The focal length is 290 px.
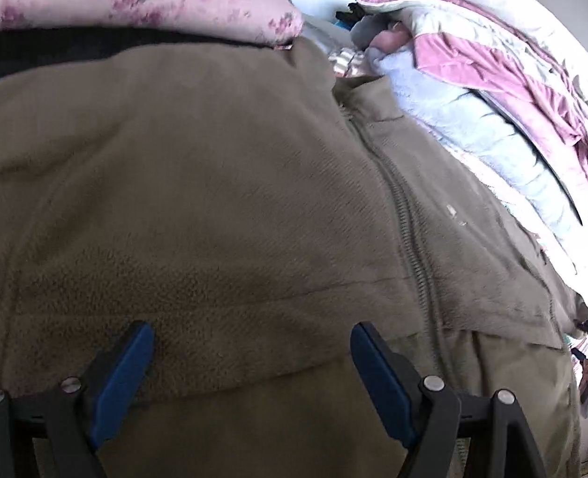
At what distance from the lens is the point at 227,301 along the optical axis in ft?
0.399

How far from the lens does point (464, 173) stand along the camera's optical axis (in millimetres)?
347

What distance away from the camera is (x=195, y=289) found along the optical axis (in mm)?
118

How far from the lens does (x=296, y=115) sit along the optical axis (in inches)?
9.28

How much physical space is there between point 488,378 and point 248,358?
7.13 inches

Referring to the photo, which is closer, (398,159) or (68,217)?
(68,217)

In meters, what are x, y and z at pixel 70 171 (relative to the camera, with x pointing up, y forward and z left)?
(0.039, 0.119, 0.118)

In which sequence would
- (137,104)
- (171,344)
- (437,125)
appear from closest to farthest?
(171,344)
(137,104)
(437,125)

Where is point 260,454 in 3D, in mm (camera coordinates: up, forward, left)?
(-81, 87, 10)

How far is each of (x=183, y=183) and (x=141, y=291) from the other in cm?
6.8

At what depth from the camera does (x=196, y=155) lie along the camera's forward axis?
0.538ft

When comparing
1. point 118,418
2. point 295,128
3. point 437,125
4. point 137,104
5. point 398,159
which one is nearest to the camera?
point 118,418

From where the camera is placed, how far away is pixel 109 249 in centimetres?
10.9

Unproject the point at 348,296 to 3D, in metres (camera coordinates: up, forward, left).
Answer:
(-0.030, 0.152, -0.030)

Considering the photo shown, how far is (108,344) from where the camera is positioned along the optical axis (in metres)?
0.087

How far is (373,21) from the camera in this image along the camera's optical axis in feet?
1.497

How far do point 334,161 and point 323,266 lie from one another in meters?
0.097

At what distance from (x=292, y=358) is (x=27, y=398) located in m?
0.105

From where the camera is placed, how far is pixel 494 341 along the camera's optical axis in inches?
7.24

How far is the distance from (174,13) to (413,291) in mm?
353

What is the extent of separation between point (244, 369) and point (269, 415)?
2.2 cm

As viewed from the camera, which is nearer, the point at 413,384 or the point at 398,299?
the point at 413,384
